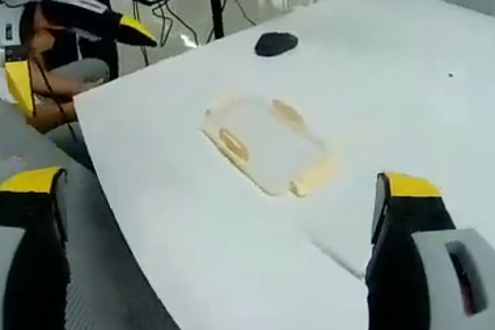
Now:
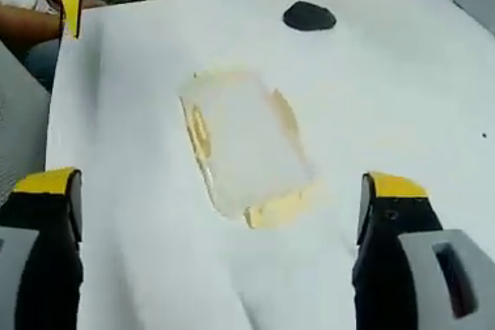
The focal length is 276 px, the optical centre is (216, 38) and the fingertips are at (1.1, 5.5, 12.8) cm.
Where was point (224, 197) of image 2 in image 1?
[269, 183]
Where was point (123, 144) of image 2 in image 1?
[171, 179]
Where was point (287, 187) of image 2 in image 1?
[311, 162]
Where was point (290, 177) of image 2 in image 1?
[310, 155]
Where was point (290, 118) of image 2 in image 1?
[292, 114]
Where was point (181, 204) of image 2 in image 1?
[239, 201]
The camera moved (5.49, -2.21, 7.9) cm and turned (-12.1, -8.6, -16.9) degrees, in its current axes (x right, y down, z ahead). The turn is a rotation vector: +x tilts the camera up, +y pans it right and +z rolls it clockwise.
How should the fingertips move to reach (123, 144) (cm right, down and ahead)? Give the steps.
Match in image 1: (171, 179)
Lens distortion: noticeable, but triangulation still works here
Corrected for the turn = (171, 179) rotated by (12.1, 8.6, 16.9) degrees = (187, 99)
Disparity in x = 187 - 123 = 64 px
Pixels from centre = 187 - 216 = -29 px
Depth = (focal length × move right - pixels from centre × move ahead) / disparity = (276 × 5.49 - (-29) × 7.9) / 64 = (1515.24 - (-229.1)) / 64 = 1744.34 / 64 = 27.3 cm
Right of the camera ≈ -10.1 cm
Down from the camera ≈ 11.6 cm
Offset = (right, down, depth) - fingertips = (-10.1, 11.6, 27.3) - (1.1, 5.5, 12.8) = (-11.2, 6.1, 14.5) cm
Would the fingertips close on that exact spot? no
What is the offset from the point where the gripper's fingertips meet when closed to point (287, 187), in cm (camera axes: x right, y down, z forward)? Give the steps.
Match in image 1: (311, 162)
Lens distortion: noticeable, but triangulation still works here
Corrected for the turn = (311, 162) rotated by (12.1, 8.6, 16.9) degrees = (318, 129)
Disparity in y = 129 - 187 = -58 px
Pixels from centre = 129 - 38 = 91 px
Depth = (focal length × move down - pixels from centre × move ahead) / disparity = (276 × (-2.21) - 91 × 7.9) / (-58) = (-609.96 - 718.9) / (-58) = -1328.86 / (-58) = 22.9 cm
Right of the camera ≈ 6.8 cm
Down from the camera ≈ 14.1 cm
Offset = (right, down, depth) - fingertips = (6.8, 14.1, 22.9) - (1.1, 5.5, 12.8) = (5.7, 8.6, 10.1) cm
Would the fingertips close on that exact spot? no
